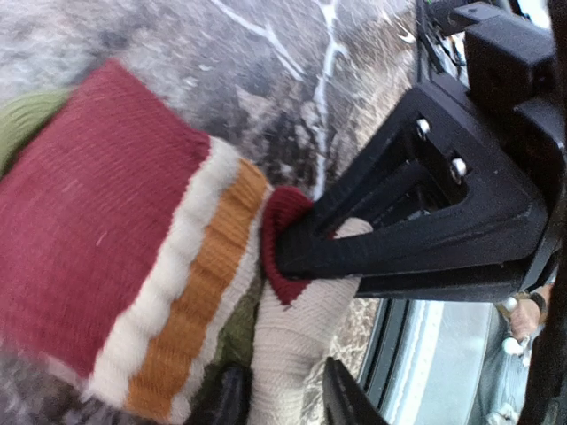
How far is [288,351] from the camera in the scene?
0.286ft

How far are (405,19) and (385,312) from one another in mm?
308

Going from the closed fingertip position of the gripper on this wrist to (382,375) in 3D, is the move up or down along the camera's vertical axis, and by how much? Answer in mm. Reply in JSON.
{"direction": "down", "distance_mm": 54}

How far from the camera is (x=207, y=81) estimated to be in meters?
0.100

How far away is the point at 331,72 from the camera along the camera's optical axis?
15.4 centimetres

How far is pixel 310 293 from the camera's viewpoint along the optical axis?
0.297 feet

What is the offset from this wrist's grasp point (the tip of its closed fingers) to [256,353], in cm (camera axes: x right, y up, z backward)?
(-0.9, 0.6, -0.1)

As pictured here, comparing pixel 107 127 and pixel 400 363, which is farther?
pixel 400 363

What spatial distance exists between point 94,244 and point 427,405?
31.2 cm

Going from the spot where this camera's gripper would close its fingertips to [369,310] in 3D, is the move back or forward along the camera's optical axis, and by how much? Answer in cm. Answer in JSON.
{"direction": "forward", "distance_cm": 7.2}

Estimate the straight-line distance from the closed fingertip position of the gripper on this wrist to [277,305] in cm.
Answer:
2.3

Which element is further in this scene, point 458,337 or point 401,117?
point 458,337

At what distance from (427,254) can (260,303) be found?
56 mm

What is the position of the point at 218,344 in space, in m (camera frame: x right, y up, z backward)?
(-0.018, -0.041, -0.087)

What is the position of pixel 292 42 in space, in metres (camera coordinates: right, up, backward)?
(0.008, 0.084, -0.134)

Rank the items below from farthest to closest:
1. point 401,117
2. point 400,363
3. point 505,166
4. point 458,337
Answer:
1. point 458,337
2. point 400,363
3. point 401,117
4. point 505,166

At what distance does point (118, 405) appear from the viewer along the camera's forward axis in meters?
0.067

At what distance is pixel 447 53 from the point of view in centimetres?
35.8

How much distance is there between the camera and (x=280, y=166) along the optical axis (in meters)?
0.122

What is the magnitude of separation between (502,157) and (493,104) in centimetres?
2.1

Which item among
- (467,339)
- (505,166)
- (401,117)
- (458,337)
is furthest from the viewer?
(467,339)

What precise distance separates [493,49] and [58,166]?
11.4cm

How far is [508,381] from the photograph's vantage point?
1.987 ft

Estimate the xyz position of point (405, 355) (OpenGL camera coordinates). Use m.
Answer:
(0.095, -0.104, -0.193)

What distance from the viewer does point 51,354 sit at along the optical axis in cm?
5.4

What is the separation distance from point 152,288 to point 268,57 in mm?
105

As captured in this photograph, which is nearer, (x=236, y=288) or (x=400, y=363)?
(x=236, y=288)
